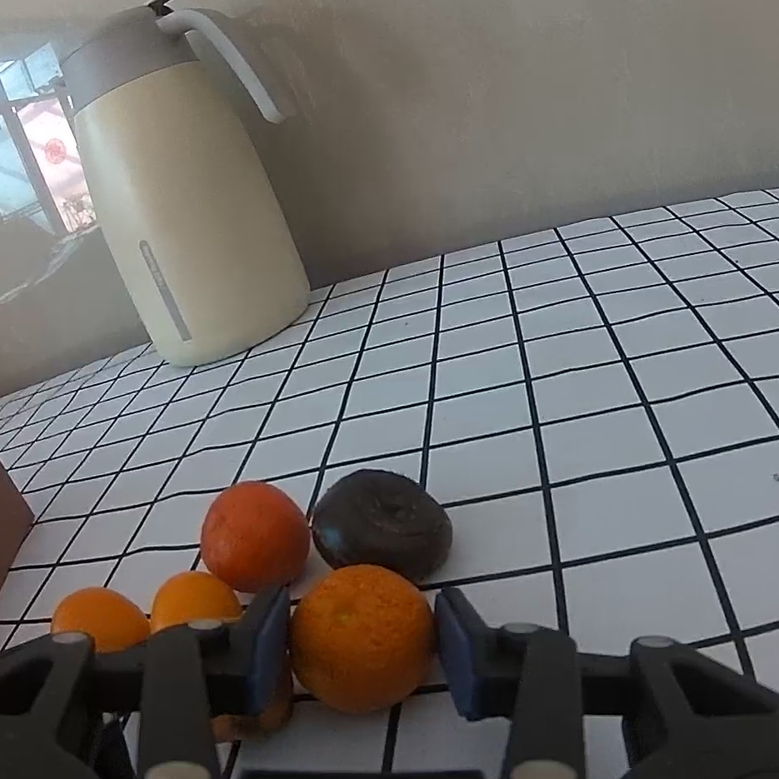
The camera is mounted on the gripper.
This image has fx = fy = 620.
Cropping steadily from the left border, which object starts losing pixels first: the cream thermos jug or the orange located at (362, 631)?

the cream thermos jug

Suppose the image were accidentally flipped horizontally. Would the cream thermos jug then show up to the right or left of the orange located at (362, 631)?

right

